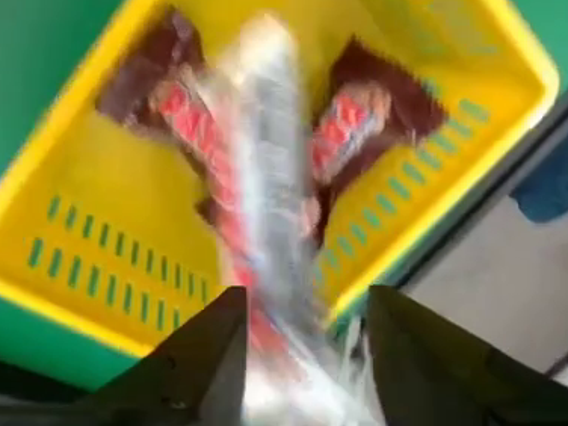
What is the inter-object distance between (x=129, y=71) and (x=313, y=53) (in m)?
0.078

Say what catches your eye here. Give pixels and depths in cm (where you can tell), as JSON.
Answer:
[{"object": "yellow basket", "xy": [59, 234], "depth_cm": 16.2}, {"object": "blurred red-and-silver candy", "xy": [263, 174]}]

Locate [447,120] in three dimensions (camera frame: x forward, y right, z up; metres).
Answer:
(0.171, 0.055, 0.031)

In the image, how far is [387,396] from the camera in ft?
0.304

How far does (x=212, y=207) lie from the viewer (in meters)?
0.180

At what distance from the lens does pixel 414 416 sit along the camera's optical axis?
0.259 ft

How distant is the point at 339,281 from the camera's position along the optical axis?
17.4 cm

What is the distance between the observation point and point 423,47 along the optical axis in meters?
0.176

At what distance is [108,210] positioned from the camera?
184 mm

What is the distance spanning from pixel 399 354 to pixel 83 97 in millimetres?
91

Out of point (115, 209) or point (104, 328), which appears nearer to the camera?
point (104, 328)

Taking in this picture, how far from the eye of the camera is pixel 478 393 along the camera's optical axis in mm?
62

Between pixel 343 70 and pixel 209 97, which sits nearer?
pixel 209 97

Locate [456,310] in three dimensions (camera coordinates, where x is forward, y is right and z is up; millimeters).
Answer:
(1423, 487, -277)

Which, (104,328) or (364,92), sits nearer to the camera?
(104,328)

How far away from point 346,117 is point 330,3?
4.2 cm

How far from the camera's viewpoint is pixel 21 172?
0.120 m

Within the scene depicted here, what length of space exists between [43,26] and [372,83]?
0.113 meters
